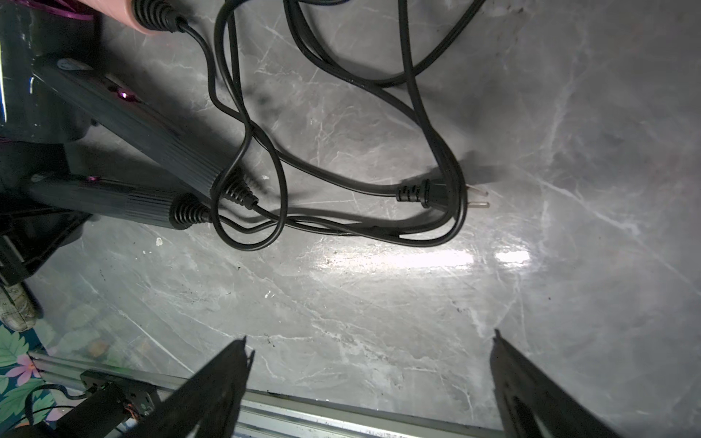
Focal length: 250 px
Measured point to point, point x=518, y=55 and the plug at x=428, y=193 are 9 cm apart.
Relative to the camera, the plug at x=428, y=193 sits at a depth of 17 cm.
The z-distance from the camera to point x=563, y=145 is 14 cm.
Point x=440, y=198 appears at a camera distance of 16 cm.
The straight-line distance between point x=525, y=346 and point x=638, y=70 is 17 cm.
